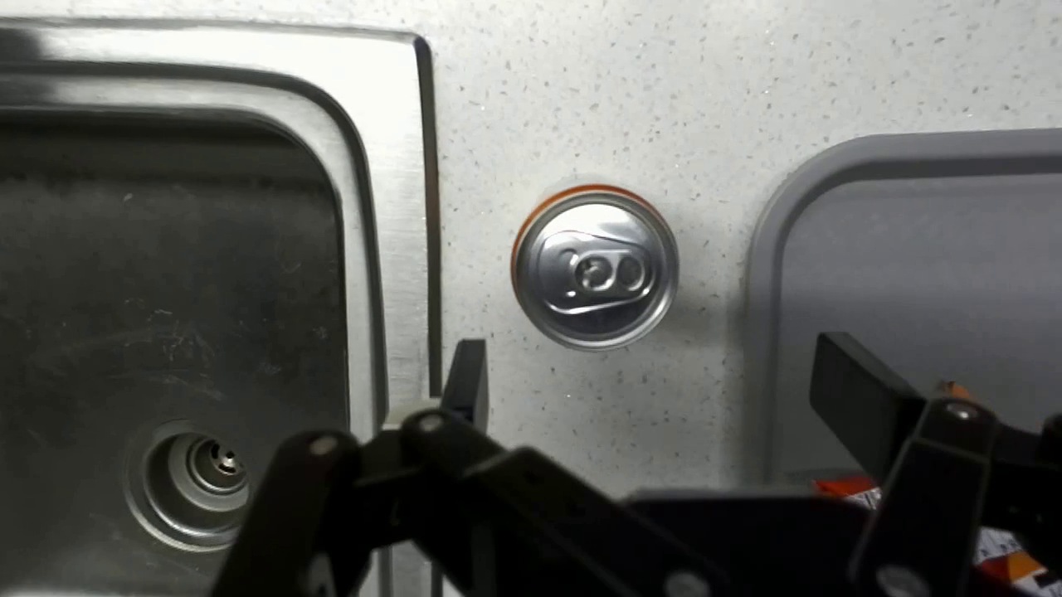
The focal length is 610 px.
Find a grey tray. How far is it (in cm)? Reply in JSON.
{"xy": [905, 258], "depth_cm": 29.3}
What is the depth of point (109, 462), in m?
0.496
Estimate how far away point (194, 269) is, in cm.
44.5
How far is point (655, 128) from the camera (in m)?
0.287
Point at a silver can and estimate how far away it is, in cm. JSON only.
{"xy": [595, 251], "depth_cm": 19.7}
